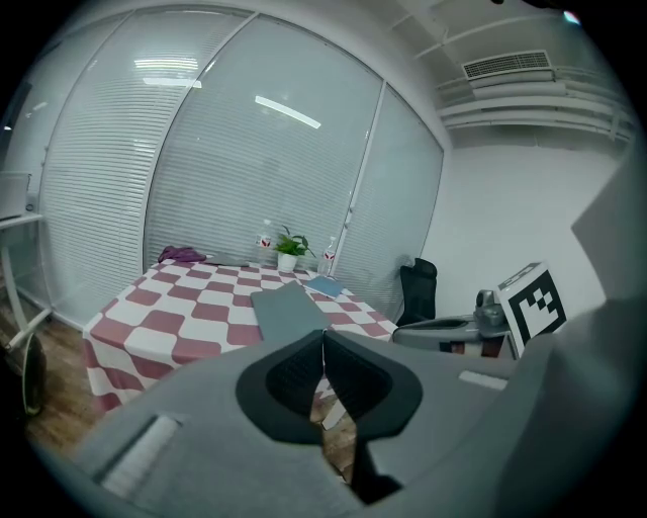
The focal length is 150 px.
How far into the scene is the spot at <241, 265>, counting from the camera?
640 millimeters
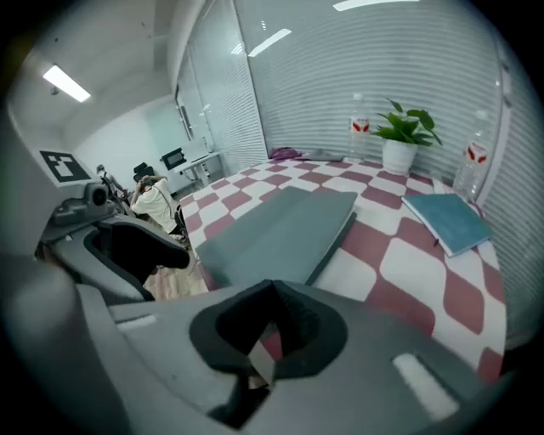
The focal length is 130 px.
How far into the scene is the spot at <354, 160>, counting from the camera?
390 millimeters
